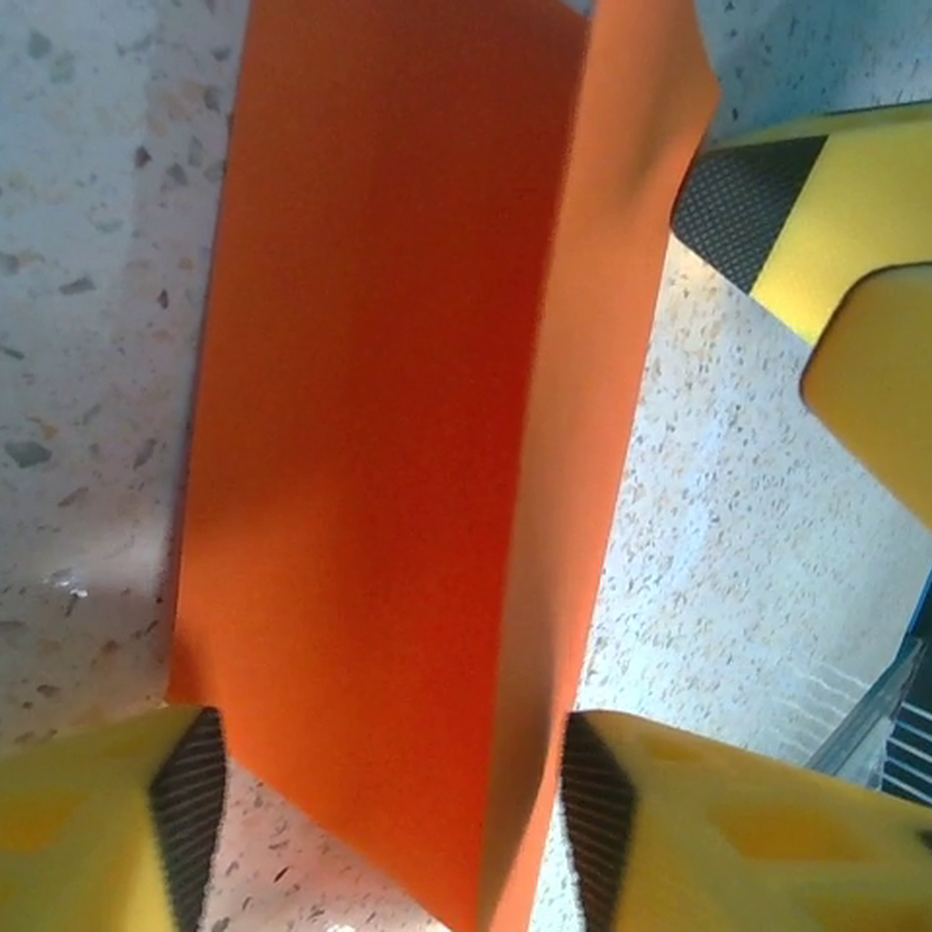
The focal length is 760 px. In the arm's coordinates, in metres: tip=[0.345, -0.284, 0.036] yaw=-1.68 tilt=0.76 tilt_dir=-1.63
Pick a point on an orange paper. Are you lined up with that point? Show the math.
Orange paper: at (340, 296)
Spot straight below the gripper: (274, 647)
Gap right in the picture ≈ -0.002 m
Gap up in the picture ≈ 0.054 m
Picture right, in the arm's axes = (cos(yaw), sin(yaw)) = (cos(-1.68), sin(-1.68)) = (-0.109, -0.994)
Picture up, in the arm's axes = (-sin(yaw), cos(yaw)) = (0.994, -0.109)
Move = gap right × picture right + gap up × picture up = -0.002 × (-0.109, -0.994) + 0.054 × (0.994, -0.109) = (0.054, -0.004) m
Goal = tip + move = (0.345, -0.284) + (0.054, -0.004) = (0.399, -0.288) m
Distance to move = √(0.054² + (-0.004)²) = 0.054 m
Lined up (within 0.02 m)? 0.054 ≥ 0.02, so no
